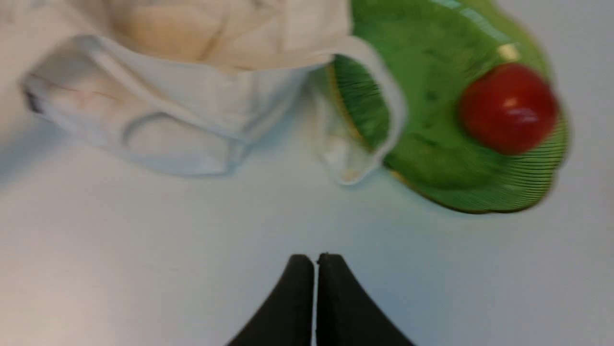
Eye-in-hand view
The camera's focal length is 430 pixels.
[INFO] the spot at column 437, row 299 z-depth: 14.4 inches.
[INFO] estimated 3D distance, the spot at column 395, row 287 to the spot at column 437, row 299: 1.6 inches.
[INFO] the spot at column 447, row 301 depth from viewpoint: 14.5 inches.
